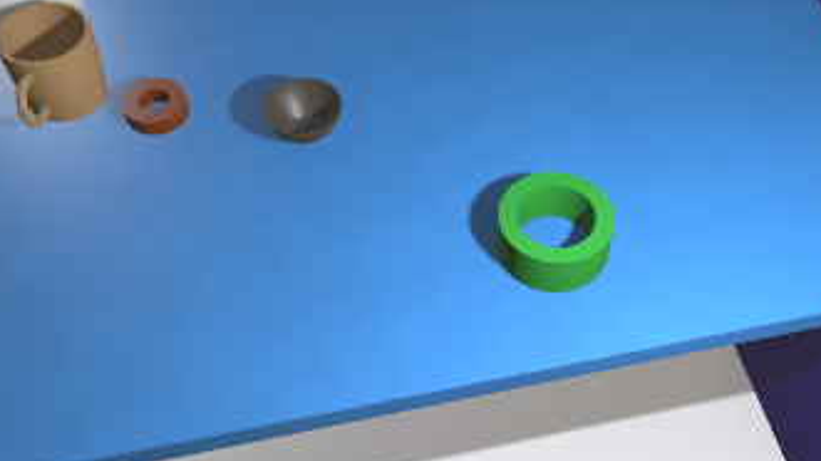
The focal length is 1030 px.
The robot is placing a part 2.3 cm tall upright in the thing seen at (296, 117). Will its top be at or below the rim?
Yes.

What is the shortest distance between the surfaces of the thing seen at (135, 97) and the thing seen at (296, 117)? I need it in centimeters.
9.2

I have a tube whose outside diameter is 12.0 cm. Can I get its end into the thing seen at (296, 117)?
No.

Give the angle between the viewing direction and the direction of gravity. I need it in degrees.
38

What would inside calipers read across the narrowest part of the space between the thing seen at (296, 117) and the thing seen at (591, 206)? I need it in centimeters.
19.6

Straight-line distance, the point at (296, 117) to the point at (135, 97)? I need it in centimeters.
17.0

